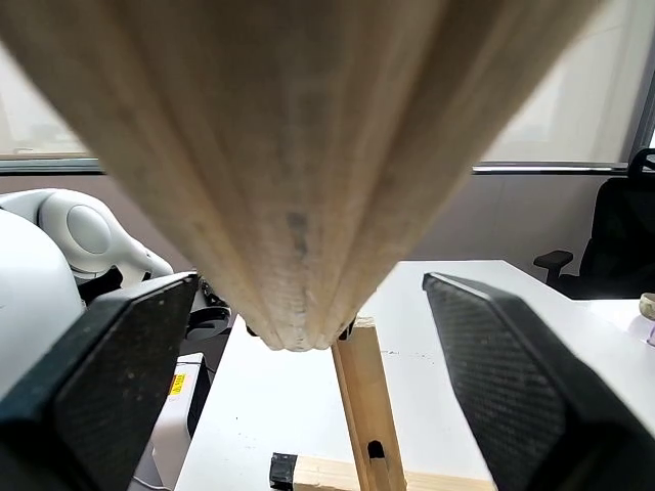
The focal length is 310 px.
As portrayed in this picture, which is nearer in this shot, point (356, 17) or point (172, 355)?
point (356, 17)

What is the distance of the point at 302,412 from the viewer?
0.421 meters

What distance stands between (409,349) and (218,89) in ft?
1.841

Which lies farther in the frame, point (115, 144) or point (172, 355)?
point (172, 355)

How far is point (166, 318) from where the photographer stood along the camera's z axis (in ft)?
0.261

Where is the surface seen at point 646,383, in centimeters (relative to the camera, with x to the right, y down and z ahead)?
(48.9, 18.0, 45.9)

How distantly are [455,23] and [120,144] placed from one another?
41 millimetres

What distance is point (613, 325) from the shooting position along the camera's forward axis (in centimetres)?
59.9

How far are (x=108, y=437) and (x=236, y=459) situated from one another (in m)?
0.363

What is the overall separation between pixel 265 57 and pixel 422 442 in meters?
0.439

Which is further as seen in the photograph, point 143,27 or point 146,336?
point 146,336

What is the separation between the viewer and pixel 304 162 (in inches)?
1.62

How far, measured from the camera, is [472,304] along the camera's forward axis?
0.239 feet

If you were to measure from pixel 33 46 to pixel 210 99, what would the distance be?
1.8cm

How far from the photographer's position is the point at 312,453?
0.367 metres

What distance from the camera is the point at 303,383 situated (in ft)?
1.551

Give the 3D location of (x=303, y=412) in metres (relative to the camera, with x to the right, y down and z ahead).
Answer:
(-0.025, 0.202, 0.421)

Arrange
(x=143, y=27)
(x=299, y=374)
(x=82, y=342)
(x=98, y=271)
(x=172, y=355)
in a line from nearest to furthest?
1. (x=143, y=27)
2. (x=82, y=342)
3. (x=172, y=355)
4. (x=98, y=271)
5. (x=299, y=374)

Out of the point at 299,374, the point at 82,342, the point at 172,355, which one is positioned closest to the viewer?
the point at 82,342

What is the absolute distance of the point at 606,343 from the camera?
0.550 metres

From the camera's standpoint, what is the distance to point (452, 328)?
8.2cm

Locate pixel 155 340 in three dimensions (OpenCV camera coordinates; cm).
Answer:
(-4.0, 1.8, 7.4)
